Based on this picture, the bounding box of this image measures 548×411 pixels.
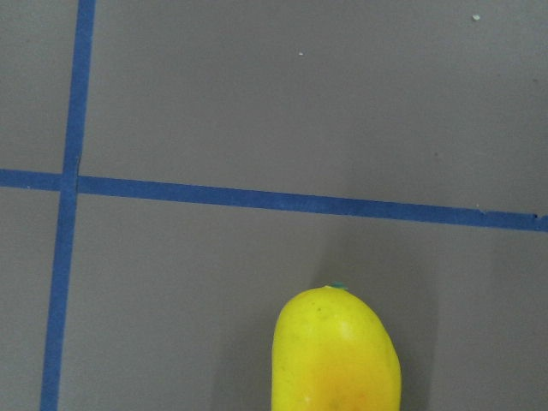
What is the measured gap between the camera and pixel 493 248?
0.737 ft

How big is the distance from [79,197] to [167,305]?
3.07 inches

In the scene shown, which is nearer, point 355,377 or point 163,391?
point 355,377

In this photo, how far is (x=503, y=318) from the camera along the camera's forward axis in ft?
0.738

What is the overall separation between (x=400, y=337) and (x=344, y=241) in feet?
0.207

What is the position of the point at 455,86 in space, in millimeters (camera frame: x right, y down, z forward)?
(102, -68, 223)

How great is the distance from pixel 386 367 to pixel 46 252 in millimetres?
189

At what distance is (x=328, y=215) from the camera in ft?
0.733

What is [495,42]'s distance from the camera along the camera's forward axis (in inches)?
8.79

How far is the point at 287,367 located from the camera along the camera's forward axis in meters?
0.179

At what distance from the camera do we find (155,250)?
0.732 ft

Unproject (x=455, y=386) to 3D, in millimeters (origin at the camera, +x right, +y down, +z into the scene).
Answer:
(102, 101, 225)

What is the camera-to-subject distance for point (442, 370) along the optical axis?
0.225 metres

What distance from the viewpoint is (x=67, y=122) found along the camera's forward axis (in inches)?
8.74

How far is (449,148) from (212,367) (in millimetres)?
181

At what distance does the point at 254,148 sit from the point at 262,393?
0.138m

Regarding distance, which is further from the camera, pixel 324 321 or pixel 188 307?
pixel 188 307

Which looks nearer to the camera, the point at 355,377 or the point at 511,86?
the point at 355,377

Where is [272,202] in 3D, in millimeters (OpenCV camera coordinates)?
(-1, -3, 223)

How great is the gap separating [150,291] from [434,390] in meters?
0.170

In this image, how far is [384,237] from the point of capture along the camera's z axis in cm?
22.4
